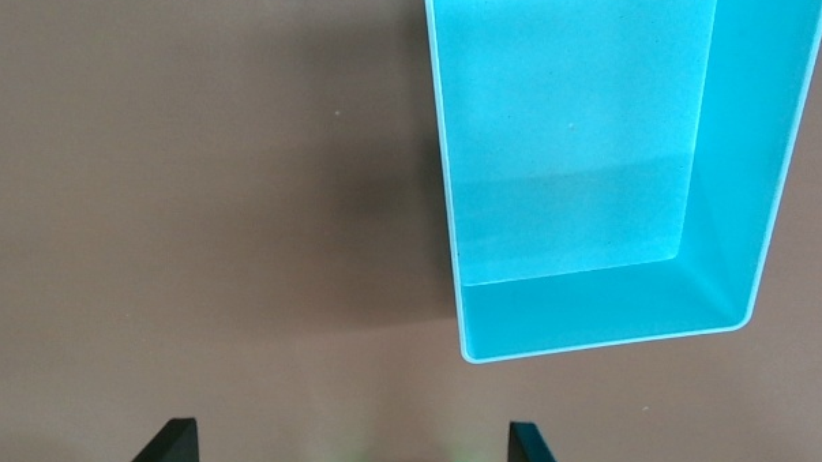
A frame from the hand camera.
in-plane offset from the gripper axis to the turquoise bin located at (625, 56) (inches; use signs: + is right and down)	[8, -7]
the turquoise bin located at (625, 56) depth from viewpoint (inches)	17
